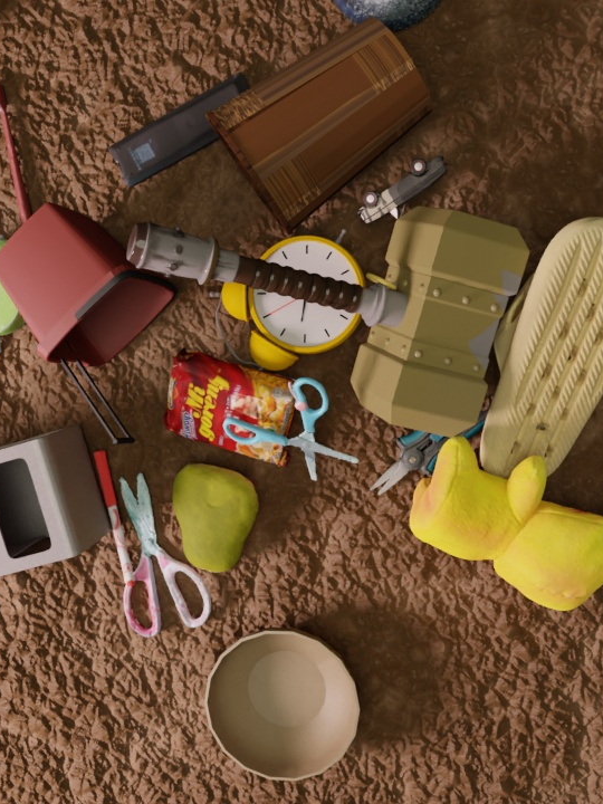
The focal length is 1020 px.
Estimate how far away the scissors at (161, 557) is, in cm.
104.8
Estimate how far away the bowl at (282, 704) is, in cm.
102.2
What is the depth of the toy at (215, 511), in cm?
101.6
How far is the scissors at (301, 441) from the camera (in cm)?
95.3
